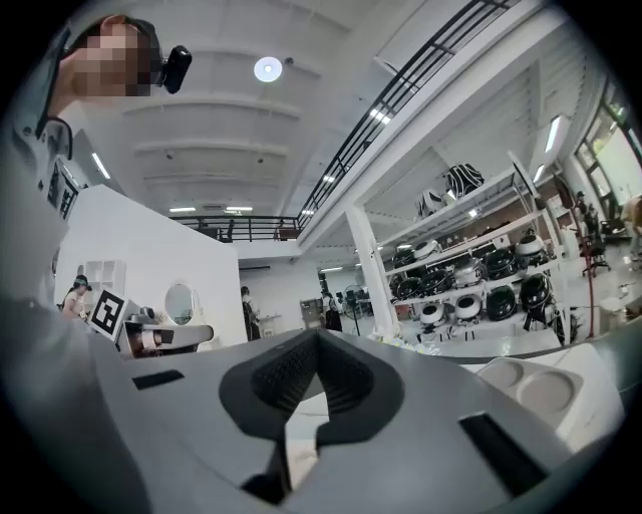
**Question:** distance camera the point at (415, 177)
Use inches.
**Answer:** 87.5 inches

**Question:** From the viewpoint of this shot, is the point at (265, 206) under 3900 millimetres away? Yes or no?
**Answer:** No

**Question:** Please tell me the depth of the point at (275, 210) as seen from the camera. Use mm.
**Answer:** 7267 millimetres

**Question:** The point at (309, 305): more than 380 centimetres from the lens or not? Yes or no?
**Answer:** Yes

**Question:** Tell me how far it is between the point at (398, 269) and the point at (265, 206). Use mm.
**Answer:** 7516 millimetres

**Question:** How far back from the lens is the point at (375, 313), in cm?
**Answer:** 207.2 centimetres

